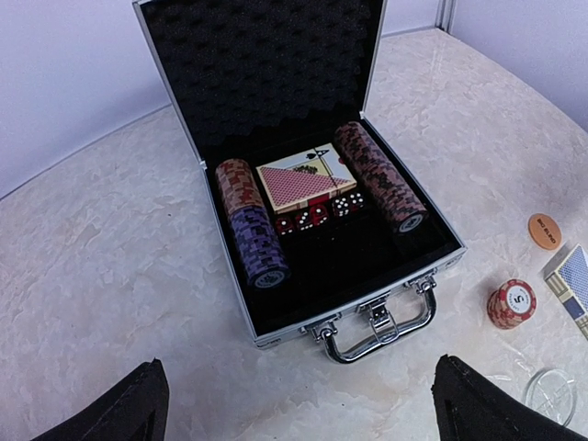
Say the depth of the desk at pixel [111, 277]. I need it in cm. A rough figure will do. Digits only.
32
Are the camera and pixel [554, 52] separated by more than 30 centimetres?
Yes
Pixel [302, 309] closer than pixel [248, 96]?
Yes
Camera-to-pixel [166, 135] range (cm)? A rough figure will do. Digits only.
44
How far away does the briefcase at pixel [287, 332] sit from the point where this was shot (cm)? A rough figure will do. Digits only.
24
What's the camera's distance to pixel [305, 200] (cm)? A rough figure will do. Digits only.
32
